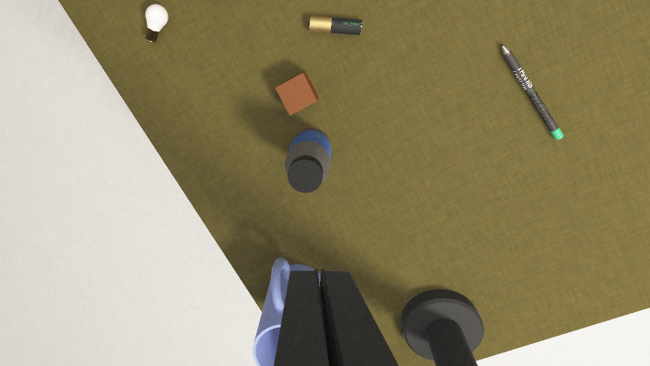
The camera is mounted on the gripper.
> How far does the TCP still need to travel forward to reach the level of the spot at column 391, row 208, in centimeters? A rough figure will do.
Roughly 29 cm.
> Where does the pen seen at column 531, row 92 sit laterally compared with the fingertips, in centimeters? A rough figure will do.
23 cm to the right, approximately.
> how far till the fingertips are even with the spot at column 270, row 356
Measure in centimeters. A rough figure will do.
Approximately 21 cm.
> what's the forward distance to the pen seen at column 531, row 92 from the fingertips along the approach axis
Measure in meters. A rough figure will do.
Around 0.27 m to go.
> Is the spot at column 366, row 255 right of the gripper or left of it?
My answer: right.
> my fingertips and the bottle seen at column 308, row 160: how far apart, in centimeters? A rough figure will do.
It measures 21 cm.
